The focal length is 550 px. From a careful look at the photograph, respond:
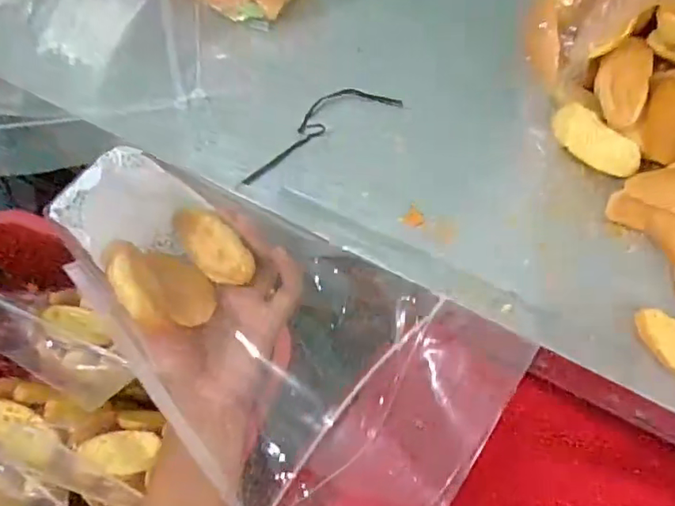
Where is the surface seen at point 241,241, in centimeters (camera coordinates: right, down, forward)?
(-7.0, -0.8, 40.0)

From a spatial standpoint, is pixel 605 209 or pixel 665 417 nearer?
pixel 665 417

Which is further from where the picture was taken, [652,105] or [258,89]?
[258,89]

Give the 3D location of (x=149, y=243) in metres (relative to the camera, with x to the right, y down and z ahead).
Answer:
(-0.143, -0.007, 0.419)

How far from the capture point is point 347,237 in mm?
468

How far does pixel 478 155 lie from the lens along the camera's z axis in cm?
49.3

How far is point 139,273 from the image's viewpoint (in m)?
0.378

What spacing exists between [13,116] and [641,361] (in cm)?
60.2

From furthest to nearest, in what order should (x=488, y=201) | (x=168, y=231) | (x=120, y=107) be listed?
1. (x=120, y=107)
2. (x=488, y=201)
3. (x=168, y=231)

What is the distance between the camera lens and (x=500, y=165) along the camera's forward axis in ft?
1.593

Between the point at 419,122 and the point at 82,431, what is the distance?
1.402ft

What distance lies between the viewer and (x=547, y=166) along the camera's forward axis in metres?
0.474

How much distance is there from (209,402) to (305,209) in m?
0.186

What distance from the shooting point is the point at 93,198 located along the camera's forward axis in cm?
36.8

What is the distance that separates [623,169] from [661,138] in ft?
0.135

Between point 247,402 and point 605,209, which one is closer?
point 247,402

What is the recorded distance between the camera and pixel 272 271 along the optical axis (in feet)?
1.300

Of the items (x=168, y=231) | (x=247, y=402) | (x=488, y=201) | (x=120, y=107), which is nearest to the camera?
(x=247, y=402)

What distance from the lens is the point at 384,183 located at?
49.7cm

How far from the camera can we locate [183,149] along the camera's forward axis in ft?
1.671

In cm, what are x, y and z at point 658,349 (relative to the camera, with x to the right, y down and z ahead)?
(24.0, 7.2, 40.2)

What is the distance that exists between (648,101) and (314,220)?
1.009 ft
